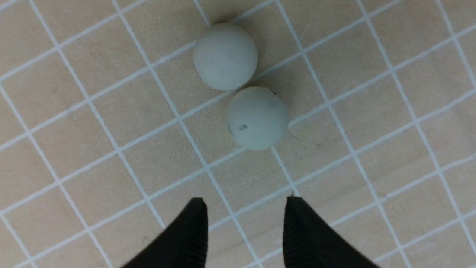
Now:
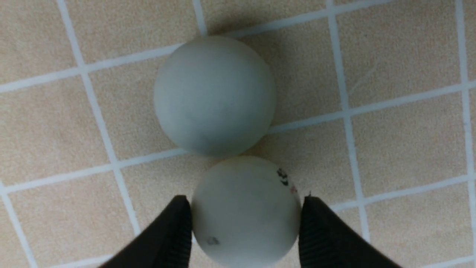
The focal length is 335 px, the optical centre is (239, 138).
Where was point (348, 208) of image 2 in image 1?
[322, 109]
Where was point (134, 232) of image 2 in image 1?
[199, 158]
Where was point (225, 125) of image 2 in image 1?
[233, 63]
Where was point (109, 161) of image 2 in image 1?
[175, 117]
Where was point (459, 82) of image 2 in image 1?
[362, 15]
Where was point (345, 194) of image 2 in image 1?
[317, 101]
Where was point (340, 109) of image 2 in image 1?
[298, 50]
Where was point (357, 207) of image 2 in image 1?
[327, 107]
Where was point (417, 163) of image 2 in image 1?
[354, 70]
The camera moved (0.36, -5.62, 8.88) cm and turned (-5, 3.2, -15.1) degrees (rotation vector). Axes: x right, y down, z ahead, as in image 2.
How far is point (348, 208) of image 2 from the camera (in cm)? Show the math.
Match in image 1: (322, 109)
Lens distortion: small
Without the rotation = (322, 109) rotated by (5, -3.2, 15.1) degrees = (312, 100)
Disparity in y = 100 - 208 = -108 px
Pixels from centre = 100 - 138 = -38 px
Depth = (focal length · move down - pixels from centre · move ahead) / disparity = (335 · (-5.62) - (-38) · 8.88) / (-108) = (-1882.7 - (-337.44)) / (-108) = -1545.26 / (-108) = 14.3 cm
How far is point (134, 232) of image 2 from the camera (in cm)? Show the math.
Match in image 1: (199, 158)
Lens distortion: small
Without the rotation = (199, 158) rotated by (5, -3.2, 15.1) degrees = (180, 115)
Disparity in y = 115 - 232 = -117 px
Pixels from centre = 115 - 138 = -23 px
Depth = (focal length · move down - pixels from centre · move ahead) / disparity = (335 · (-5.62) - (-23) · 8.88) / (-117) = (-1882.7 - (-204.24)) / (-117) = -1678.46 / (-117) = 14.3 cm
